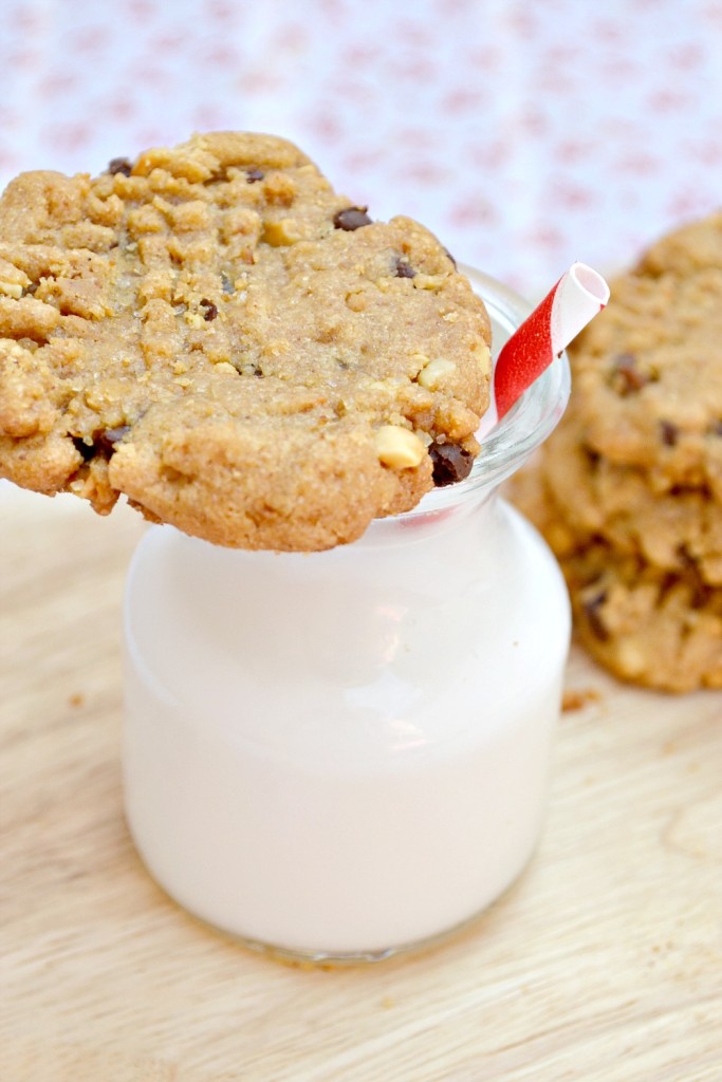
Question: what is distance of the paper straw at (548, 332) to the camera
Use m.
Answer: 0.260 metres

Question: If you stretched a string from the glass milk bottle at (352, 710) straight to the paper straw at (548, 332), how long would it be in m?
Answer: 0.061 metres

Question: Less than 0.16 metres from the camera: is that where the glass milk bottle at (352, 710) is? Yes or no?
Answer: no

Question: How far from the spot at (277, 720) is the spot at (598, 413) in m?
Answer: 0.094 metres

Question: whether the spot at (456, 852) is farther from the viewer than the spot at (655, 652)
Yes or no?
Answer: no

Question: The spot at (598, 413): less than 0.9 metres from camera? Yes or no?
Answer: yes

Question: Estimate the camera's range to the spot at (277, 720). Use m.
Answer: 0.286 metres

